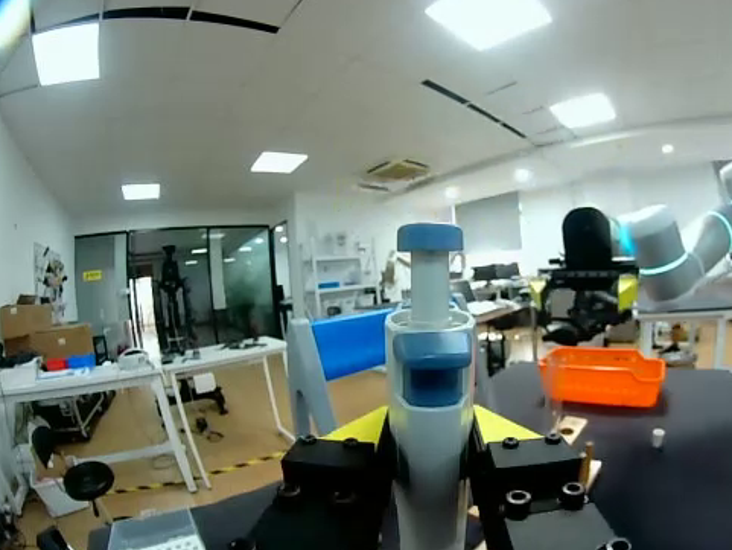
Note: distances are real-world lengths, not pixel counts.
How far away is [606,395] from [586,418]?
3.09 inches

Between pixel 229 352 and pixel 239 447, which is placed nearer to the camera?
pixel 229 352

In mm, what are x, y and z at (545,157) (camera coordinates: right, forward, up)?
(2357, 3689, 1641)

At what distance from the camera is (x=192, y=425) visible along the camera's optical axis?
229.4 cm

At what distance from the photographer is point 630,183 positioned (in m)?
3.69

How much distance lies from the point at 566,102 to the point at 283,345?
313.0 centimetres

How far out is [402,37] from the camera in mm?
1740

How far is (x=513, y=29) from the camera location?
4.804 feet

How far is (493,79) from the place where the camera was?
2.20m

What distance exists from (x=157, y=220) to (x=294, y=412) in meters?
6.00

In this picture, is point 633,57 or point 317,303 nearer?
point 633,57

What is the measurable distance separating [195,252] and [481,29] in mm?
5453

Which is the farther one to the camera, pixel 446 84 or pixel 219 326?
pixel 219 326

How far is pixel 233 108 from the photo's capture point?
246.5 centimetres

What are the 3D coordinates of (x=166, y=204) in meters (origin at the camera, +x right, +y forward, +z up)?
(-3.487, 4.715, 1.199)

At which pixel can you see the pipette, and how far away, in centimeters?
(431,486), 8.2 centimeters

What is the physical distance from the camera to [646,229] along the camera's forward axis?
0.36m

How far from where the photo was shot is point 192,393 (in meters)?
2.57
